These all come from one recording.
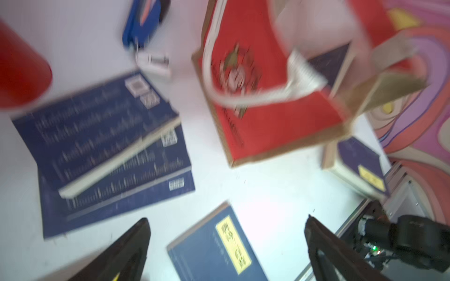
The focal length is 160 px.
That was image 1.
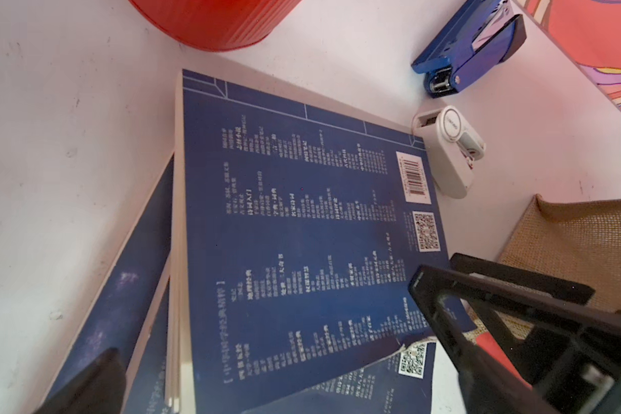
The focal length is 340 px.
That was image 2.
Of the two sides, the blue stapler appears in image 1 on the left.
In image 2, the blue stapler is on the right.
